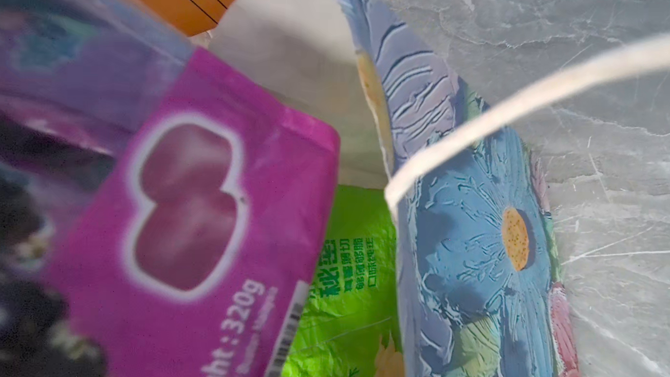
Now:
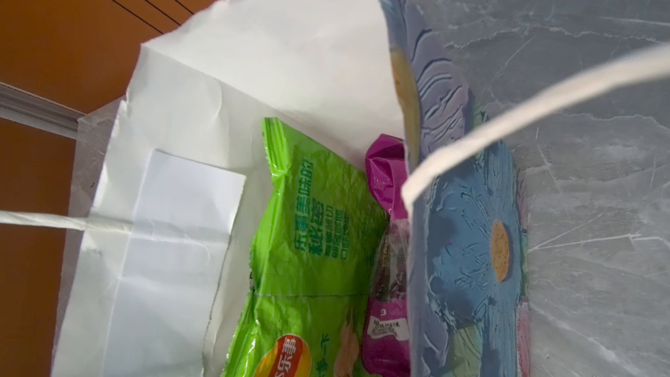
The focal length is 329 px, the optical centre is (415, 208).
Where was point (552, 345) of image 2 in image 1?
[594, 352]
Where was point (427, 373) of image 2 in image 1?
on the gripper
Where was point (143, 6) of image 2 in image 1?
out of view
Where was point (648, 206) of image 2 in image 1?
out of view
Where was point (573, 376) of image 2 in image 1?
out of view
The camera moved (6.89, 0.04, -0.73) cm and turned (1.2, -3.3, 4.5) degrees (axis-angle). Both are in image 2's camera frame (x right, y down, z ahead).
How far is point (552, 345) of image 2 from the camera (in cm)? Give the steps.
Same point in image 1: (594, 352)
Lens distortion: small, but non-square pixels can throw off triangulation
Depth by eye ≈ 30.0 cm
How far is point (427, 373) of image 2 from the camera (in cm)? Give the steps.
Same point in image 1: it moves with the camera, so can't triangulate
Depth by eye ≈ 9.7 cm
